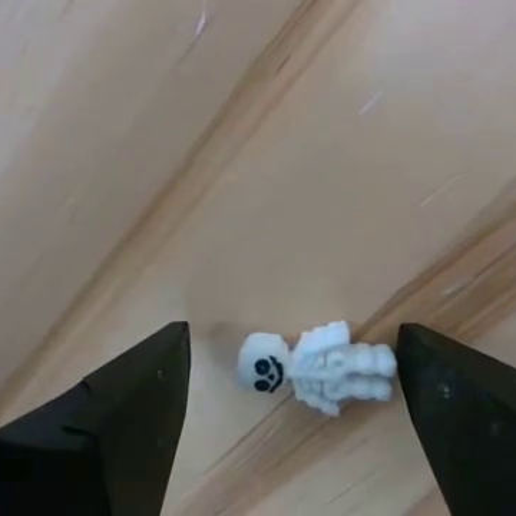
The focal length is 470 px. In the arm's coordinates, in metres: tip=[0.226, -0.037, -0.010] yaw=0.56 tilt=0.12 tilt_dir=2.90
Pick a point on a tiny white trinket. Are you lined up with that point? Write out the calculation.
Tiny white trinket: pixel (337, 370)
Where the gripper would land: (296, 343)
Offset right in the image ≈ 0.009 m
Offset up in the image ≈ -0.003 m
Image right, in the arm's axes = (cos(yaw), sin(yaw)) = (cos(0.56), sin(0.56)) = (0.847, 0.531)
Image up, in the arm's axes = (-sin(yaw), cos(yaw)) = (-0.531, 0.847)
Move = offset right × image right + offset up × image up = 0.009 × (0.847, 0.531) + (-0.003) × (-0.531, 0.847) = (0.009, 0.002) m
Target = tip + move = (0.226, -0.037) + (0.009, 0.002) = (0.235, -0.035) m
Distance to move = √(0.009² + 0.002²) = 0.009 m
Lined up (within 0.02 m)? 0.009 < 0.02, so yes
